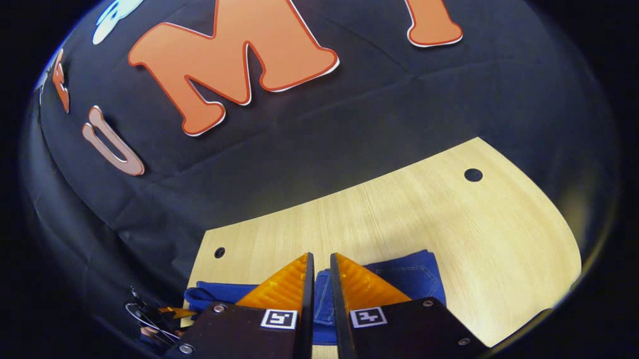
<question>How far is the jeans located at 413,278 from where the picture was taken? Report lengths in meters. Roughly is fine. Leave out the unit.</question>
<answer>0.30</answer>
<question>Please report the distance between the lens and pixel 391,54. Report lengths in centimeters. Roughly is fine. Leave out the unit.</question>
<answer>30</answer>
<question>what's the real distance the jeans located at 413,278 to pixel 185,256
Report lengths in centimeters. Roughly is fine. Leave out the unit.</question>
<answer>90</answer>
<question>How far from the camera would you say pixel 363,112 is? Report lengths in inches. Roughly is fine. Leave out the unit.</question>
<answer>16</answer>
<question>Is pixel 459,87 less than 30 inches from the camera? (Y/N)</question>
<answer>Y</answer>
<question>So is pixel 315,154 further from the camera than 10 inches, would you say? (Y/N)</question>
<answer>Y</answer>
